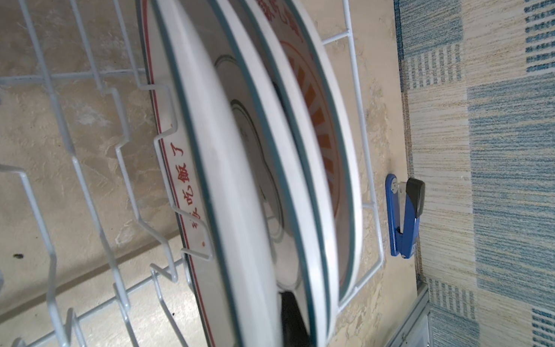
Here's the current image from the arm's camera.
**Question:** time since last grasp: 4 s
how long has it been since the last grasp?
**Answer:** 4 seconds

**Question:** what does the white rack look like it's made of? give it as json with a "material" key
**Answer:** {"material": "coated metal wire"}

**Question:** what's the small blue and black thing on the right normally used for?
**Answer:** it's normally used to fasten sheets of paper together.

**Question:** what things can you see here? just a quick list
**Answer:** plates, wire dish rack, stapler, patterned wall

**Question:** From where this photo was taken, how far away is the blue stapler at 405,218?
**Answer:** 486 mm

